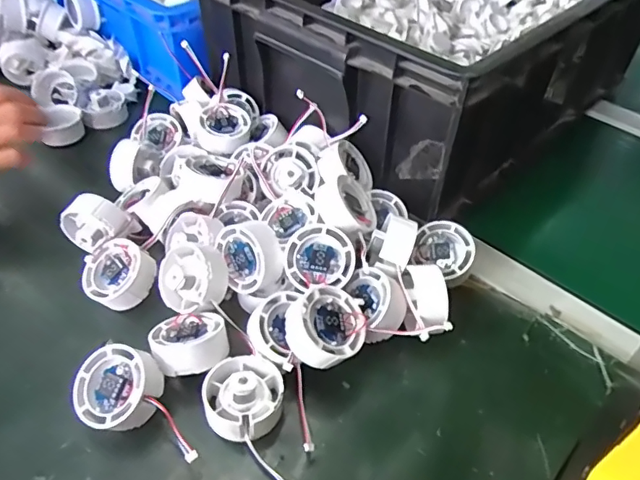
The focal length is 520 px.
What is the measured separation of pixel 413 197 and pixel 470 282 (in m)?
0.093

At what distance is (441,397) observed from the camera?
0.378 m

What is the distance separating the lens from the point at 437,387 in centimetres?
38.4

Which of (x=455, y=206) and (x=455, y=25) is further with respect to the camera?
(x=455, y=25)

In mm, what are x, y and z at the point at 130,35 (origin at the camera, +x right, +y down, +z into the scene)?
(-241, -260, 659)

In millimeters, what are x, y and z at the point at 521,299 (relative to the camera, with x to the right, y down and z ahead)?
(172, 51, 444)

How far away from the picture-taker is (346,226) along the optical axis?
1.350 feet

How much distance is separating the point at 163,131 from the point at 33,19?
30.2 centimetres

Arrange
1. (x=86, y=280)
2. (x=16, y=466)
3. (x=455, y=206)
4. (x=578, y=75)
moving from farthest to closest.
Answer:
(x=578, y=75)
(x=455, y=206)
(x=86, y=280)
(x=16, y=466)

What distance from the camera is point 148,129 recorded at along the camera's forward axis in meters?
0.555

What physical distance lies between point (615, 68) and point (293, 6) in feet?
1.454

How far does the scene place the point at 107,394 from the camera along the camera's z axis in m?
0.347

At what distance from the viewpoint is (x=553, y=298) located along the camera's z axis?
0.442 m

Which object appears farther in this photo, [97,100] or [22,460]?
[97,100]

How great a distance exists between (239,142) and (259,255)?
18.9cm

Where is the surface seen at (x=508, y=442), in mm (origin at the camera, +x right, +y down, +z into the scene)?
(129, 138, 354)

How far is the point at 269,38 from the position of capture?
19.89 inches

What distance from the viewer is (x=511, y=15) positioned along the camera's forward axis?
0.690m

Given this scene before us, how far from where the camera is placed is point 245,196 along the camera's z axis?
48.8 cm

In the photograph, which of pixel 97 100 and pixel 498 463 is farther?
pixel 97 100

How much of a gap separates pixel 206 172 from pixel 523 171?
362 millimetres

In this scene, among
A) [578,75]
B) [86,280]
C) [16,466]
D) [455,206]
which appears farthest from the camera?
[578,75]

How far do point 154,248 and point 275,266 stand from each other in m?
0.119
